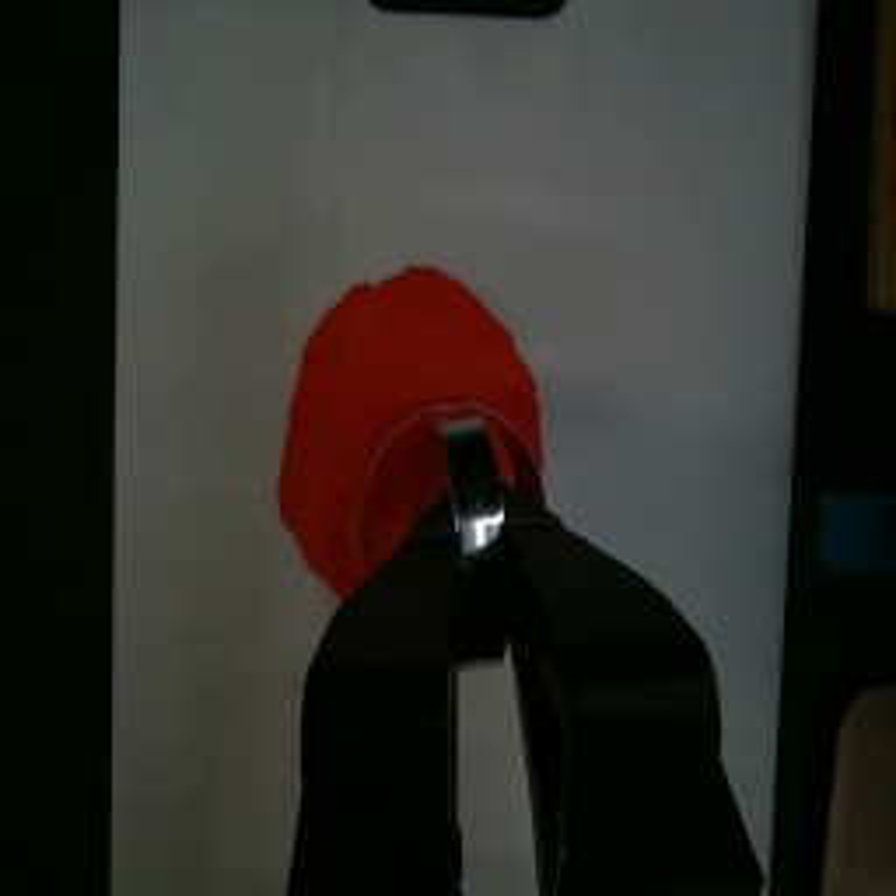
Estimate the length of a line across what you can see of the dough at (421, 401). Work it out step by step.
Physical span ≈ 10.2 cm
Opposite edges: (281, 479), (517, 350)
Span in the image = sqrt((517 - 281)^2 + (479 - 350)^2) = 269 px
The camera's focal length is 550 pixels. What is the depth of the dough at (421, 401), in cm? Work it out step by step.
Distance from the camera = focal length * physical span / span in the image = 550 * 10.2 / 269 = 20.9 cm
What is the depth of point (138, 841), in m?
0.219
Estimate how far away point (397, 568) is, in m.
0.100
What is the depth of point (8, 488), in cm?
22.0
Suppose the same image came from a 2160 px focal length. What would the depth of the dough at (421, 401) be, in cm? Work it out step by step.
Distance from the camera = focal length * physical span / span in the image = 2160 * 10.2 / 269 = 81.9 cm
